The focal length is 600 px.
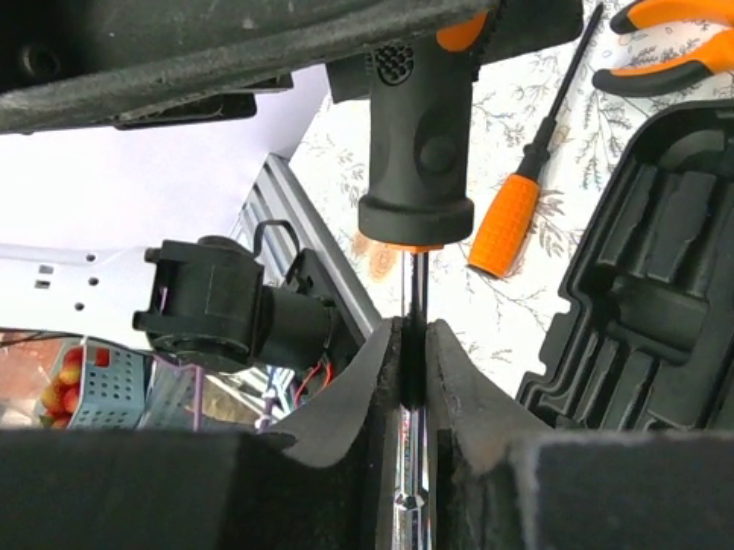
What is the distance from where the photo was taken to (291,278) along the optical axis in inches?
22.40

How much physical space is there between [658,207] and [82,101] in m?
0.25

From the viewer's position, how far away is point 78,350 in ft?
2.94

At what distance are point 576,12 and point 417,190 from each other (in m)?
0.07

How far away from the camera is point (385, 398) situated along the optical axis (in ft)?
0.35

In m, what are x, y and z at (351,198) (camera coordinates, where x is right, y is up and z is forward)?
(-0.013, 0.070, 0.547)

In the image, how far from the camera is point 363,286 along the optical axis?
0.49 m

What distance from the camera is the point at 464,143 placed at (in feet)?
0.38

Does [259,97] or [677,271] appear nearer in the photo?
[677,271]

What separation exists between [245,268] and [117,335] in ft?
0.31

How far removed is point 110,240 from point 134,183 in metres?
0.08

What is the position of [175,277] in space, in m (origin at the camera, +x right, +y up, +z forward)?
(-0.130, -0.001, 0.419)

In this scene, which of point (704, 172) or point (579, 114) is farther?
point (579, 114)

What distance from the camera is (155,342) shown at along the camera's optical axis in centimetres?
41.5

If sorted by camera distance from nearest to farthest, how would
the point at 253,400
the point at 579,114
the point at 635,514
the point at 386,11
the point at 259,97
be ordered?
1. the point at 635,514
2. the point at 386,11
3. the point at 579,114
4. the point at 253,400
5. the point at 259,97

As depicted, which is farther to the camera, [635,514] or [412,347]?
[412,347]

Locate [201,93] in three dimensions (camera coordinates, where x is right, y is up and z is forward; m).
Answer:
(-0.026, 0.028, 0.094)

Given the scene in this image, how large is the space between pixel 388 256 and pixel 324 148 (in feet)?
0.65

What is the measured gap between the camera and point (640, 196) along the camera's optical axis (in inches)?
10.75

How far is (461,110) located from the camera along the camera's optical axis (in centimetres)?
11.3

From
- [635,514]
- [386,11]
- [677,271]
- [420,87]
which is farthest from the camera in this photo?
[677,271]

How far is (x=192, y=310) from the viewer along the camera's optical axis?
16.18 inches

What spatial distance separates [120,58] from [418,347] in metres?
0.08
